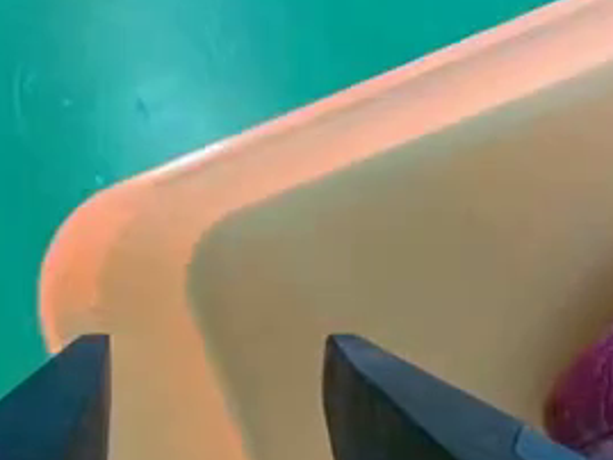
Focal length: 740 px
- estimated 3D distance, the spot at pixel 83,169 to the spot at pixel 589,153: 11.5 centimeters
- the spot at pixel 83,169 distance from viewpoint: 18.1 centimeters
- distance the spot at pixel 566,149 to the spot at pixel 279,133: 6.2 centimeters
